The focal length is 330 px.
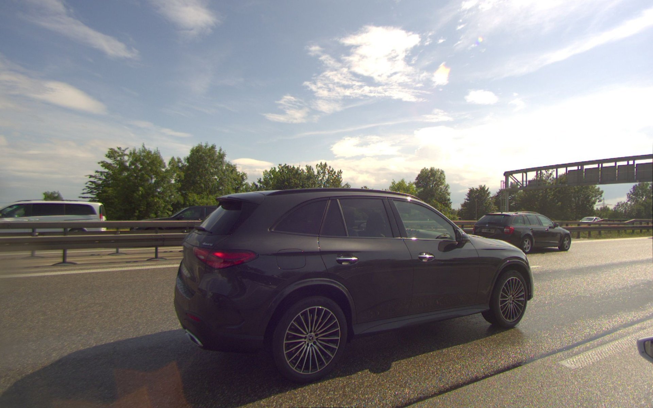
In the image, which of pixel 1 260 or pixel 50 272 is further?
pixel 1 260

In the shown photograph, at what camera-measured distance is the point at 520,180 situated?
4936 cm

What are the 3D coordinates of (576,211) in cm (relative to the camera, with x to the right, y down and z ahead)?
(4891, 107, 6625)

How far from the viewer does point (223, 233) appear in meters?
2.69

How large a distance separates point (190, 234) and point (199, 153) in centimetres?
3708

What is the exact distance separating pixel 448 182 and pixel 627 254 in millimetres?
41615

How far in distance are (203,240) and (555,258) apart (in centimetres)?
1090

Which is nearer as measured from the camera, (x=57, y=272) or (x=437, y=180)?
(x=57, y=272)

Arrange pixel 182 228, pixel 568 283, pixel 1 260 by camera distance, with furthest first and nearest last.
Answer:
1. pixel 1 260
2. pixel 568 283
3. pixel 182 228

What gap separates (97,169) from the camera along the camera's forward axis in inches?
1501

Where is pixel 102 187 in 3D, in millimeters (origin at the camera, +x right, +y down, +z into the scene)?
(-25787, -2049, 38107)

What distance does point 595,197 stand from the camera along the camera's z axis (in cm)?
7076

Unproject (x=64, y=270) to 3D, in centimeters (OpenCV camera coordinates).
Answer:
(-559, 130, 708)

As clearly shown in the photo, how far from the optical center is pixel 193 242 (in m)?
2.48

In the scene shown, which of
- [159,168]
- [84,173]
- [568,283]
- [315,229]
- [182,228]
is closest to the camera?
[182,228]

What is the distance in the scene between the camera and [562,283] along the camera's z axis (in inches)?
268

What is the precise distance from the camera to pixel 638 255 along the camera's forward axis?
1153cm

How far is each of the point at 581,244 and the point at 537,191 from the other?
181ft

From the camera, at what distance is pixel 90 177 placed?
38782mm

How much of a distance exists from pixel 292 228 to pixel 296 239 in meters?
0.60

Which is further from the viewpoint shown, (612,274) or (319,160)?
(319,160)

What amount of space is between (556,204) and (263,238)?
253ft

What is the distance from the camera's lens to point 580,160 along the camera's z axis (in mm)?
42748
